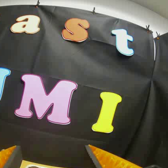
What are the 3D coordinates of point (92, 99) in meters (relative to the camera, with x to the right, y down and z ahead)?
(0.054, 0.110, 0.817)

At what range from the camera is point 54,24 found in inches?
33.79

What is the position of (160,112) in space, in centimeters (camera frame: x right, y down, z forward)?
(59.2, 22.0, 83.9)

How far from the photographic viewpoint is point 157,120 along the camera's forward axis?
836 mm

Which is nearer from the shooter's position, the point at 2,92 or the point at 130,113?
the point at 2,92

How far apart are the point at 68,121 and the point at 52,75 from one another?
13.72 inches

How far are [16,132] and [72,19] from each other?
39.79 inches

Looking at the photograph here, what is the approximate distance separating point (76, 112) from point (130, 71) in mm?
507

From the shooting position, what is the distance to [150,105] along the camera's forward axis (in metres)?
0.889

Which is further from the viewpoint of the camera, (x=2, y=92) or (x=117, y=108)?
(x=117, y=108)

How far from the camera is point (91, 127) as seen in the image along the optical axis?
0.789m

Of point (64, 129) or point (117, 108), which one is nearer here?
point (64, 129)

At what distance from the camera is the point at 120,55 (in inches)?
35.66

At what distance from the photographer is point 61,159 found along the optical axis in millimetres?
708

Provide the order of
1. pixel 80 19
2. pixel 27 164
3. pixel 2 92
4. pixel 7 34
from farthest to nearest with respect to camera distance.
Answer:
1. pixel 80 19
2. pixel 7 34
3. pixel 2 92
4. pixel 27 164

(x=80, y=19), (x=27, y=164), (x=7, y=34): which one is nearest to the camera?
(x=27, y=164)

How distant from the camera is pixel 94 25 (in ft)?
3.003

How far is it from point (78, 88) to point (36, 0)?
1.020 m

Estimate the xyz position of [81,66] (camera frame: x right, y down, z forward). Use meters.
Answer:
(-0.015, -0.133, 0.839)

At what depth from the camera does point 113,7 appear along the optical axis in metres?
1.007

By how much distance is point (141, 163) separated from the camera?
0.772 meters

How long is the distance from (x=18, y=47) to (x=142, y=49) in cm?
94.5

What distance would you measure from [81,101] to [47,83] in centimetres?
24.8
